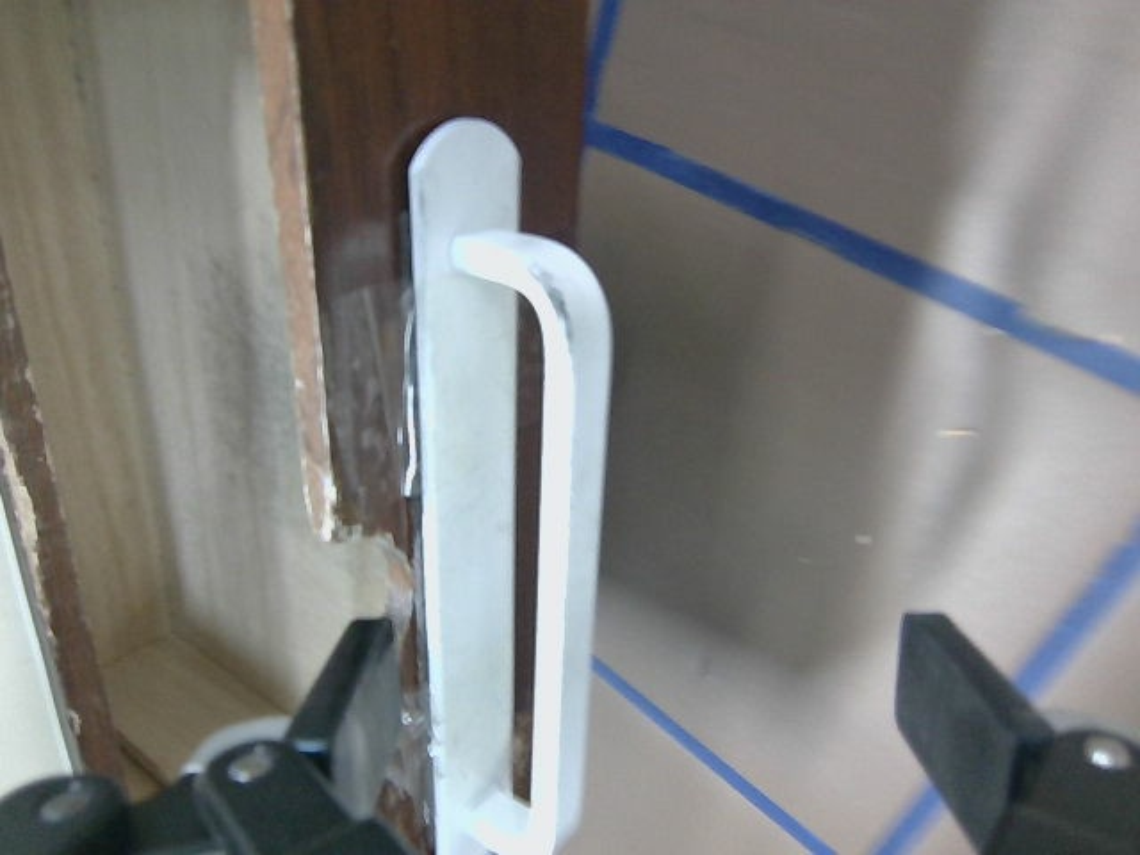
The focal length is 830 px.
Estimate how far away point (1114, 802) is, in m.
0.089
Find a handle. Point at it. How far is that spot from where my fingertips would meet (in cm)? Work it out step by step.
Where the fingertips would meet: pixel (643, 626), depth ~ 15.9 cm
Handle: pixel (472, 257), depth ~ 15.7 cm
Ahead = object depth - fingertip depth = 15.7 - 15.9 = -0.2 cm
Right of the fingertips ~ -3.2 cm
Down from the fingertips ~ -7.0 cm
Total distance = sqrt(ahead**2 + right**2 + down**2) = sqrt((-0.2)**2 + (-3.2)**2 + (-7.0)**2) = 7.7 cm
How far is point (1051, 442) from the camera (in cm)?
25.0
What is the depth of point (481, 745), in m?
0.212
